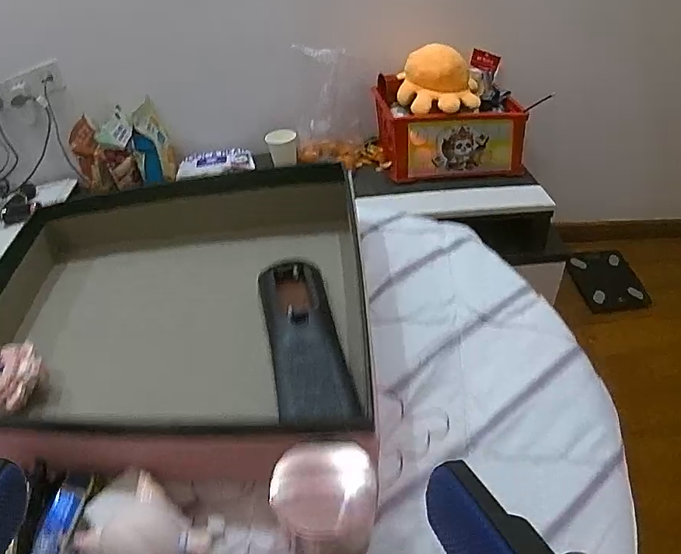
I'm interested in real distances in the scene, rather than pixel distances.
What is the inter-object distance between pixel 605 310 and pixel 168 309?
4.392 feet

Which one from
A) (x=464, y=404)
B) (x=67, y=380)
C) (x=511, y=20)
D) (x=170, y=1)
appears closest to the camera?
(x=464, y=404)

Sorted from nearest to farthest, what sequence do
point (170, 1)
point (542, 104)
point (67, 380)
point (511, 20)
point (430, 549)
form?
1. point (430, 549)
2. point (67, 380)
3. point (170, 1)
4. point (511, 20)
5. point (542, 104)

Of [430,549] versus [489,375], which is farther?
[489,375]

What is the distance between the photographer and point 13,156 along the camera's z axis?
3.629 ft

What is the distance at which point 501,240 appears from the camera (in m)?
1.073

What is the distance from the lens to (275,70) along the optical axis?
1.105m

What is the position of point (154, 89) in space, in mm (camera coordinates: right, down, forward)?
(-444, -488, 1089)

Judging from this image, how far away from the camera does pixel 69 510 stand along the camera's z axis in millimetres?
207

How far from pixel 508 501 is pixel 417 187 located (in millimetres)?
912

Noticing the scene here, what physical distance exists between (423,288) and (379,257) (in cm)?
4.7

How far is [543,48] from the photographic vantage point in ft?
3.669

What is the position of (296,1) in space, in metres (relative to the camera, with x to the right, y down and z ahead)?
(-0.065, -0.652, 1.001)

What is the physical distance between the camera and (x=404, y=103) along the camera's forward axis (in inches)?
40.78

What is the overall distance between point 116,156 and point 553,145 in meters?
1.218

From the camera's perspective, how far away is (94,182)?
1.103m

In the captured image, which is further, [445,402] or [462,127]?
[462,127]

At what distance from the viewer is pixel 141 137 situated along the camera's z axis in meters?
1.018

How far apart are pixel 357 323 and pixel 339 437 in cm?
11.0

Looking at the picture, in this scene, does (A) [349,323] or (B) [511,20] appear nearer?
(A) [349,323]

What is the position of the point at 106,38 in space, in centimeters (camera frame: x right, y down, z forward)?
(-53.3, -61.3, 98.2)

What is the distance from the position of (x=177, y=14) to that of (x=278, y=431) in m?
1.100

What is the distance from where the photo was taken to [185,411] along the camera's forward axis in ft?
0.883
